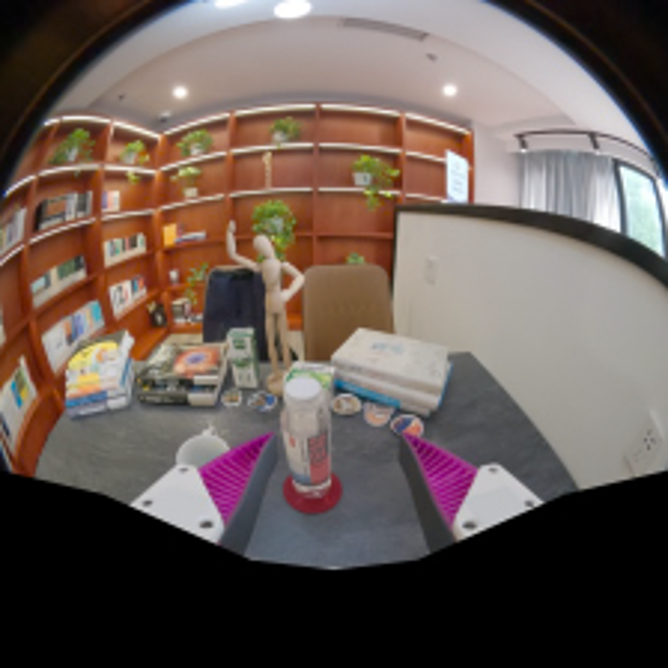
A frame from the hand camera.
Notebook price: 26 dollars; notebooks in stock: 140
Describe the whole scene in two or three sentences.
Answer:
A gripper with purple ribbed fingers reaches over a dark grey desk towards a clear bottle standing on a red coaster. Stacks of books, a white cup and a posed wooden mannequin are also on the desk. Behind it are chairs and reddish-brown wooden shelves holding books and green plants, with a white partition on the right.
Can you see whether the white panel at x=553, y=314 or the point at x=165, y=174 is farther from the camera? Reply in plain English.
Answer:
I think the point at x=165, y=174.
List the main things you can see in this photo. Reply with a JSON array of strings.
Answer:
["bottle", "red coaster", "white cup", "wooden mannequin", "books", "small green and white box", "stickers or coasters", "desk", "chairs", "bookshelves", "potted plants", "white partition", "curtain", "window", "ceiling lights", "gripper fingers"]
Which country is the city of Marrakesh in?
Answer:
Morocco
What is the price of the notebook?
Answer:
26 dollars
